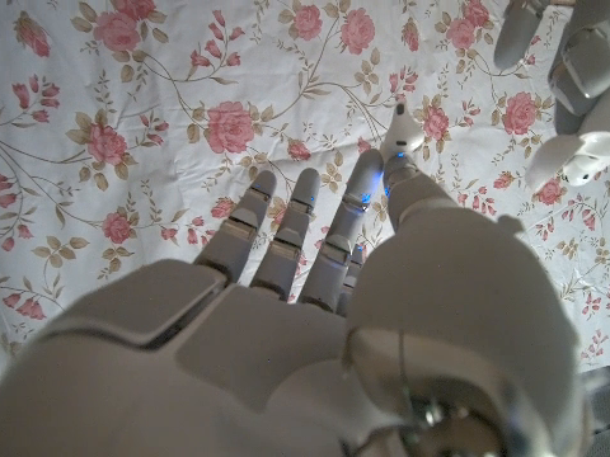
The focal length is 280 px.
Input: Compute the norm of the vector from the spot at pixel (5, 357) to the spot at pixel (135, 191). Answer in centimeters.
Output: 34.4
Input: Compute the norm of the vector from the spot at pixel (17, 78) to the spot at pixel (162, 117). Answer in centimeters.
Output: 18.6
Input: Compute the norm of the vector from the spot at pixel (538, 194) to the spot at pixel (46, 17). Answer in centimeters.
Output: 92.5
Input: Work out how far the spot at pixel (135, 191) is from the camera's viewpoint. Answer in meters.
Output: 0.519
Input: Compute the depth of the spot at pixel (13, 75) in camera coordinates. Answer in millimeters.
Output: 463
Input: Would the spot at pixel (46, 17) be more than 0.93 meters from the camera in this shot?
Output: No
